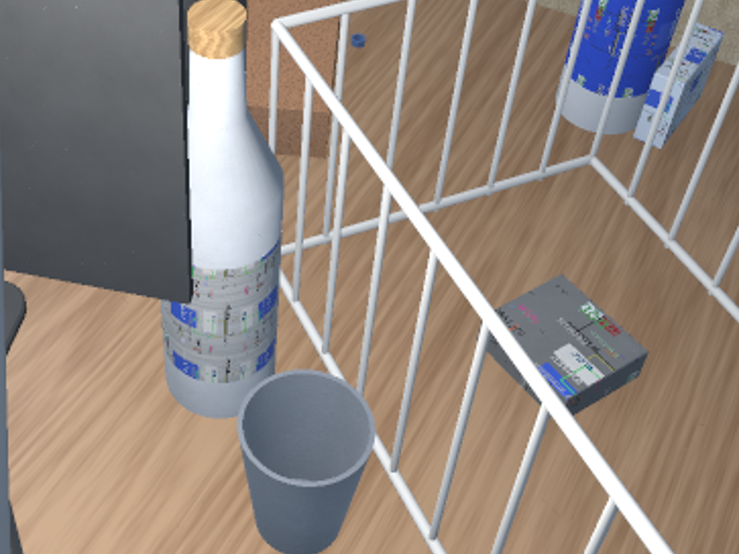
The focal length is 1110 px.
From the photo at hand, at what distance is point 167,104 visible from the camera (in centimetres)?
53.0

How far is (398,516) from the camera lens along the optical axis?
71.5 cm

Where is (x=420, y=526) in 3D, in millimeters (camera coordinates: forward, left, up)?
(704, -29, -152)

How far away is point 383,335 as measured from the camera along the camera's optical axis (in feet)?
2.655

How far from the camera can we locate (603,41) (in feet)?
2.997

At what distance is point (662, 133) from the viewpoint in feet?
3.143

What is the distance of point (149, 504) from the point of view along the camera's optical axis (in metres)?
0.700

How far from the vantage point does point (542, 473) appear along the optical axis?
74.7cm

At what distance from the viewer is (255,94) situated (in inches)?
35.25

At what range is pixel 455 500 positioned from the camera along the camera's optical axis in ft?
2.386

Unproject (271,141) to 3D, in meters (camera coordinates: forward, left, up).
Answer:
(0.753, 0.067, 0.092)
